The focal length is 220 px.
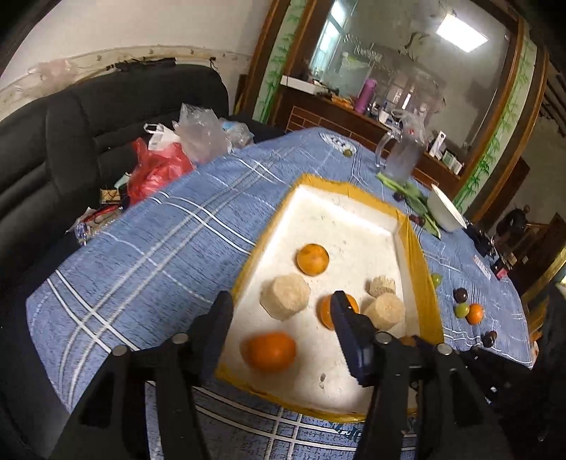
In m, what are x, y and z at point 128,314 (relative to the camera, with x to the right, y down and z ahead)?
(-0.114, 0.056, 0.125)

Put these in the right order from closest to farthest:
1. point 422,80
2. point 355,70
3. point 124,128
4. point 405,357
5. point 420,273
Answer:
point 405,357, point 420,273, point 124,128, point 422,80, point 355,70

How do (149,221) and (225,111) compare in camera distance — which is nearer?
(149,221)

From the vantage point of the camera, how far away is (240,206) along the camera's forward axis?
257 millimetres

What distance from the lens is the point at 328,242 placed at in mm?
271

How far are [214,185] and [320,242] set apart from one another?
0.155m

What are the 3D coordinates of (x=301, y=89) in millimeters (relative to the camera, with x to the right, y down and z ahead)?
(112, -833, 1010)

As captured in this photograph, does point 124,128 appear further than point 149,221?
Yes

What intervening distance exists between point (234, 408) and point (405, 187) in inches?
24.15

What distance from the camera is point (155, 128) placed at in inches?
27.47

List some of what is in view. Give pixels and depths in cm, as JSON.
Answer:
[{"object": "orange", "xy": [271, 351], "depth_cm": 13.0}, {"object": "counter", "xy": [159, 240], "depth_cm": 18.0}]

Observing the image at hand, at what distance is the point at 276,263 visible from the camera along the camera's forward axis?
0.220 metres

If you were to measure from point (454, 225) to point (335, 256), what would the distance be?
394 mm

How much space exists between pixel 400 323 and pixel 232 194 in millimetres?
259

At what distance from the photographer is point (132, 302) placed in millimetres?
132

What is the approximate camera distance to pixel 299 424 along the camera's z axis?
0.115 metres

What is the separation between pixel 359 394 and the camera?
140mm

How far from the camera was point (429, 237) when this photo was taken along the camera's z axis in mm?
380
